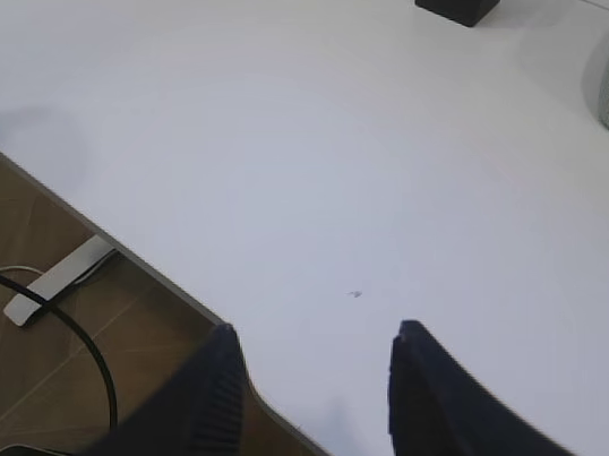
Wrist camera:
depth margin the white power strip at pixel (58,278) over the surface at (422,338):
114 centimetres
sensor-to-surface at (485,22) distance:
60 centimetres
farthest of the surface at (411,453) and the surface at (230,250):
The surface at (230,250)
